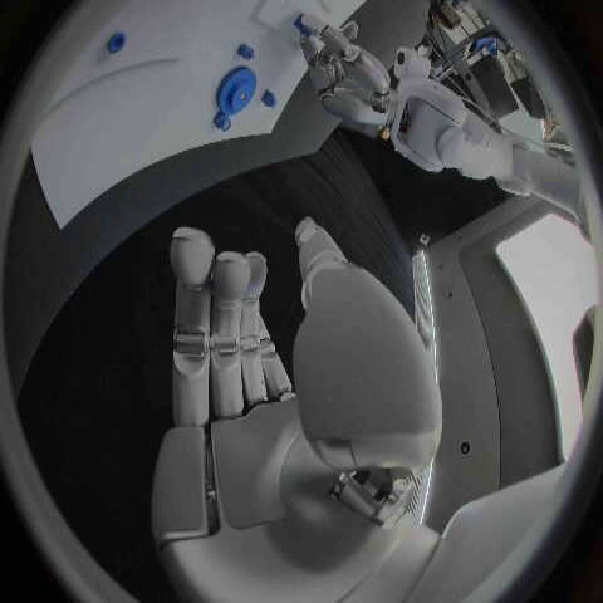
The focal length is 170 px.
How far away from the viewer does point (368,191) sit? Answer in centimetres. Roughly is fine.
Roughly 188 cm.
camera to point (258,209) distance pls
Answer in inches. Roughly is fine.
Depth: 31 in.
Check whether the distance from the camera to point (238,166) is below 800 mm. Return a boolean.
True
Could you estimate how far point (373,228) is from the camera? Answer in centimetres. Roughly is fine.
The camera is 166 cm from point (373,228).
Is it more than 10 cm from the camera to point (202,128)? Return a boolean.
True
